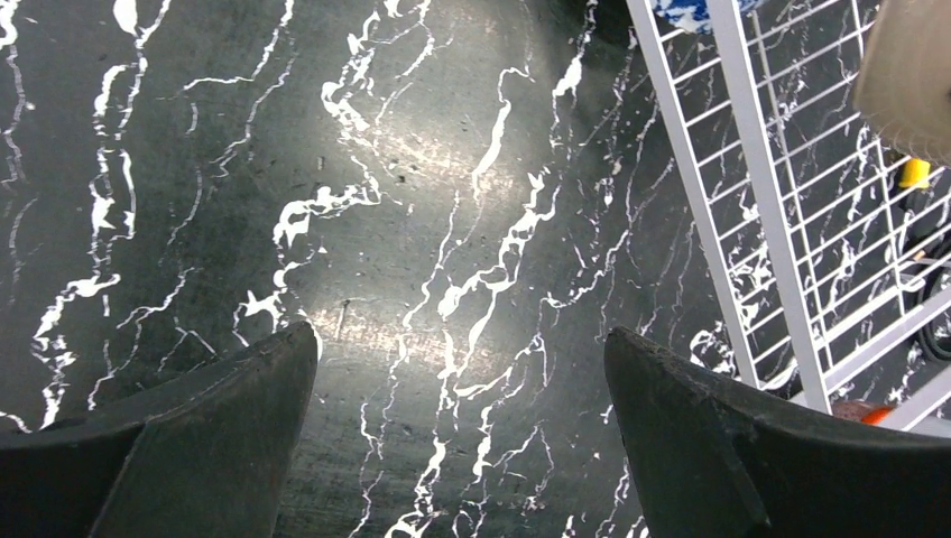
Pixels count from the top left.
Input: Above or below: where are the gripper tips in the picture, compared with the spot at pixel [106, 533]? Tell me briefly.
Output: In the picture, the gripper tips are above the spot at pixel [106, 533].
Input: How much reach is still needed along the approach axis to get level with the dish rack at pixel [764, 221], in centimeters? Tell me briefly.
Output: Still 10.5 cm.
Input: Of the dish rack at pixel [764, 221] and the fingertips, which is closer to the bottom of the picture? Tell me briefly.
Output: The fingertips are closer to the bottom edge than the dish rack at pixel [764, 221].
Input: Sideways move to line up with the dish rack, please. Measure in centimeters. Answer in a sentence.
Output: My estimate is 16.2 cm right.
